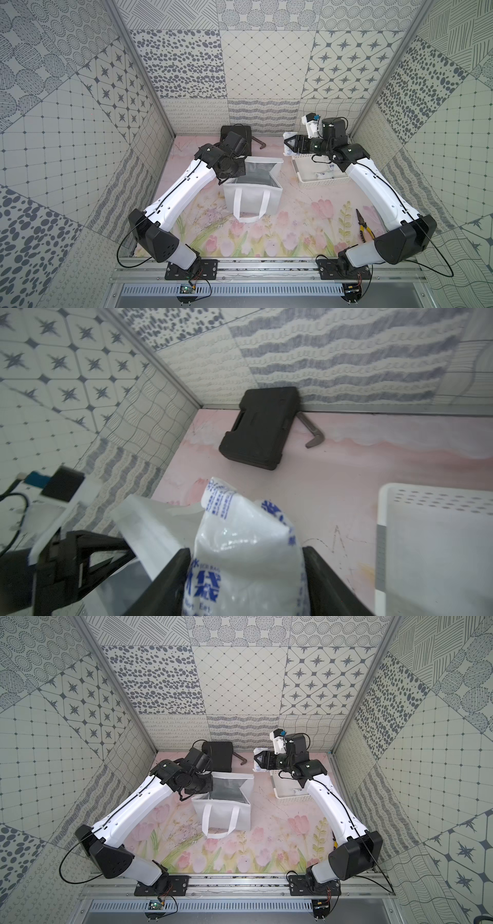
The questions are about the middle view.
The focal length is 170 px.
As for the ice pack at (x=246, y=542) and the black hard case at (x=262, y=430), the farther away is the black hard case.
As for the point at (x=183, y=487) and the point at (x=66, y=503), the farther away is the point at (x=183, y=487).
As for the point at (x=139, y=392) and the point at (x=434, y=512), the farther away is the point at (x=139, y=392).
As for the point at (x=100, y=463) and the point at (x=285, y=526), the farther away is the point at (x=100, y=463).
